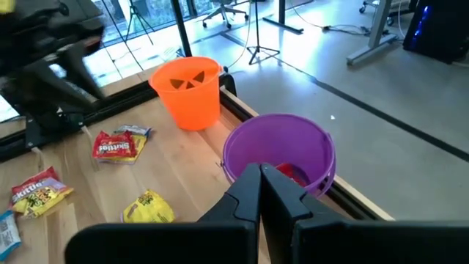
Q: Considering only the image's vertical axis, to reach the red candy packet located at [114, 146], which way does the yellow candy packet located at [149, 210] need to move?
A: Up
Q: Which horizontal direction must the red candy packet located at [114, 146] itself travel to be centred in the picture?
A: Right
